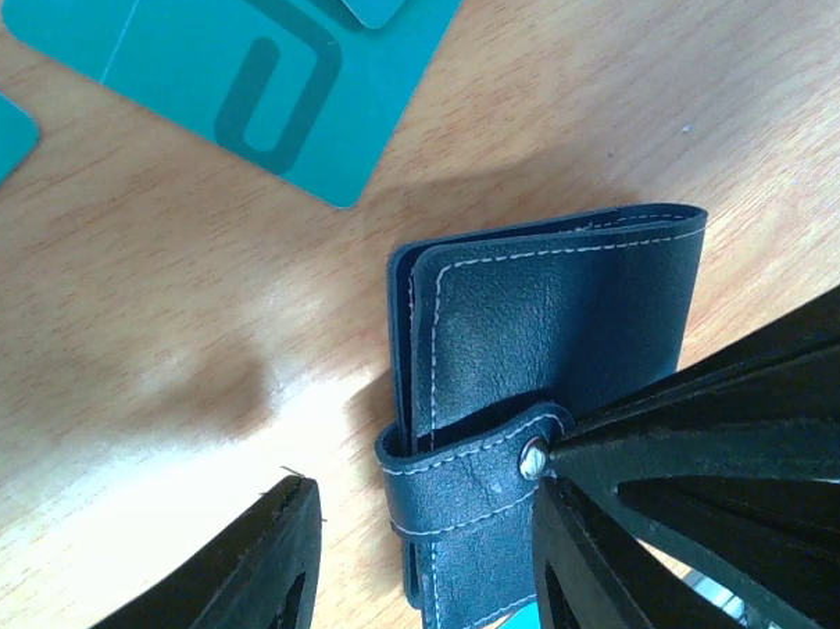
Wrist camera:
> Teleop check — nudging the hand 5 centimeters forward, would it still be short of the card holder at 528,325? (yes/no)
No.
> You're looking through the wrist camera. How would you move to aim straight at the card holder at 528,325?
2.0 centimeters to the right / 2.3 centimeters up.
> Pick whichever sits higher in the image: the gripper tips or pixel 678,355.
Pixel 678,355.
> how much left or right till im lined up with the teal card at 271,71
2.4 centimeters to the left.
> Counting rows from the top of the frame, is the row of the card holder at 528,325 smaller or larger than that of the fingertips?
Smaller.
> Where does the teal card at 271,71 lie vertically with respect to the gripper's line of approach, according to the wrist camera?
6.9 centimeters up.
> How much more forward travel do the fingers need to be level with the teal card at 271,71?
Around 2.0 centimeters.
